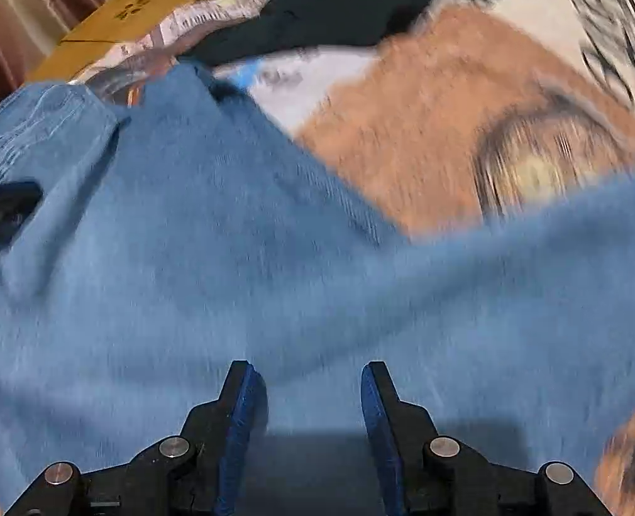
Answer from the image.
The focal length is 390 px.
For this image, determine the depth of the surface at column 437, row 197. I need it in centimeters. 17.7 centimeters
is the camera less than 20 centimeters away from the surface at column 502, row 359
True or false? True
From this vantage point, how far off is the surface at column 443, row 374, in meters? 0.119 meters
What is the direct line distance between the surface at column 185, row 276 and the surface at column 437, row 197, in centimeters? 11.8 centimeters
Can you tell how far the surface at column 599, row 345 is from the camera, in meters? 0.116 meters
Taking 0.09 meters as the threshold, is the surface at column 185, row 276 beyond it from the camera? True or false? True
